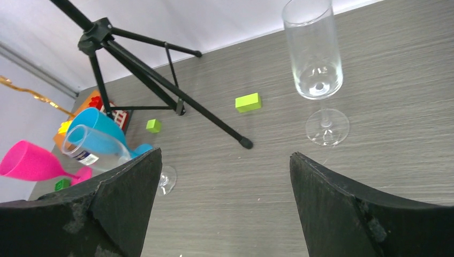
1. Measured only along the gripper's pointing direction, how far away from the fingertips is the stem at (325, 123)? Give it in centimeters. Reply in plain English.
Looking down the gripper's axis, the fingertips are behind the stem at (325, 123) by 18.4 centimeters.
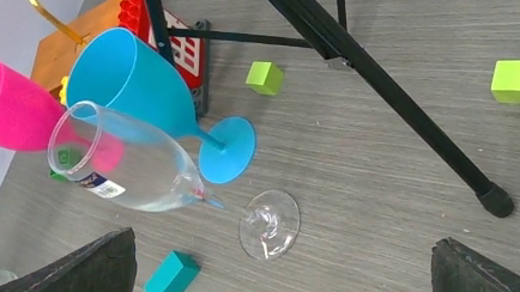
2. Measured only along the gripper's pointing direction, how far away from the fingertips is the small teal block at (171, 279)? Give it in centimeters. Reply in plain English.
Looking down the gripper's axis, the fingertips are behind the small teal block at (171, 279) by 16.3 centimeters.
